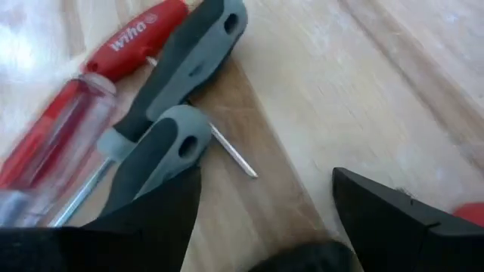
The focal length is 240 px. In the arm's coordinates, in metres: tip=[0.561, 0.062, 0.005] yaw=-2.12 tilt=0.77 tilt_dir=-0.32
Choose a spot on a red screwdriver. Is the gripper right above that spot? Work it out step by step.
Red screwdriver: at (133, 38)
Spot straight below the gripper: (269, 179)
Error right in the picture ~ -0.070 m
Error up in the picture ~ 0.078 m
Picture right, in the arm's axes = (cos(yaw), sin(yaw)) = (cos(-2.12), sin(-2.12)) = (-0.522, -0.853)
Picture up, in the arm's axes = (-sin(yaw), cos(yaw)) = (0.853, -0.522)
Move = error right * picture right + error up * picture up = -0.070 * (-0.522, -0.853) + 0.078 * (0.853, -0.522) = (0.103, 0.019) m
Target = tip + move = (0.561, 0.062) + (0.103, 0.019) = (0.664, 0.081) m
Length of the move = sqrt(0.103**2 + 0.019**2) = 0.105 m
Lined up (within 0.02 m)? 0.105 >= 0.02, so no
